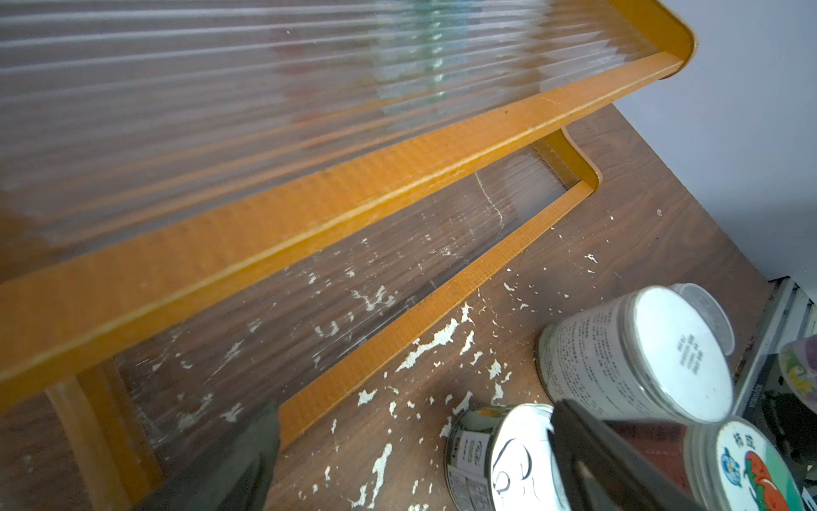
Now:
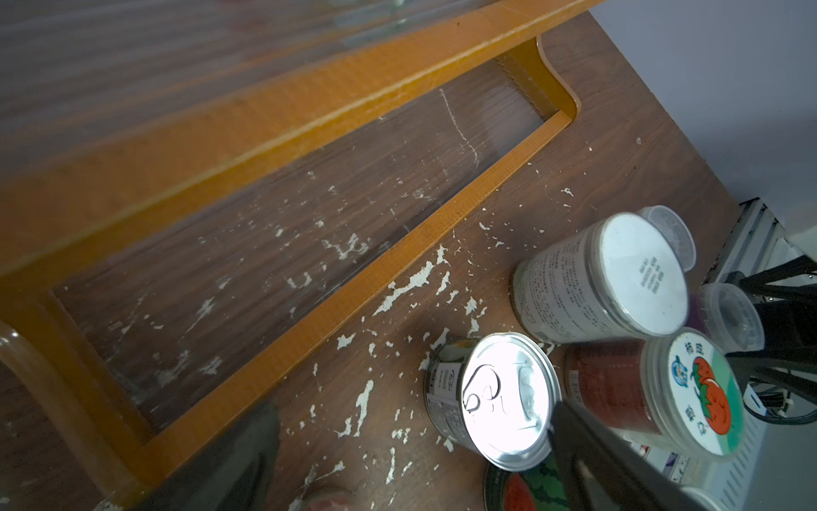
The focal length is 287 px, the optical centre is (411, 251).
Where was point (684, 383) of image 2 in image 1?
[738, 482]
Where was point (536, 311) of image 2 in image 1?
[564, 382]
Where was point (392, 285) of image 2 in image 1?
[417, 341]
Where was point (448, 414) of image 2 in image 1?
[473, 492]
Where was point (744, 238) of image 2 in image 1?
[778, 318]
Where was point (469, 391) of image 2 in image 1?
[499, 468]
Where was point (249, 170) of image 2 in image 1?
[329, 235]
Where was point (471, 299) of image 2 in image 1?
[495, 362]
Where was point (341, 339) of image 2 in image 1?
[362, 394]
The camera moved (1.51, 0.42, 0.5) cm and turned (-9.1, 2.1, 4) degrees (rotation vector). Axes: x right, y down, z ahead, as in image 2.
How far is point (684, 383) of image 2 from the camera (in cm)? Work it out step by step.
Match in image 1: (738, 482)
Lens distortion: small, but non-square pixels can throw off triangulation
Depth ≈ 19.7 cm
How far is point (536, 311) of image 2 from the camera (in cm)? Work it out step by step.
Match in image 1: (564, 382)
Lens distortion: small, but non-square pixels can throw off triangulation
Depth ≈ 24.9 cm
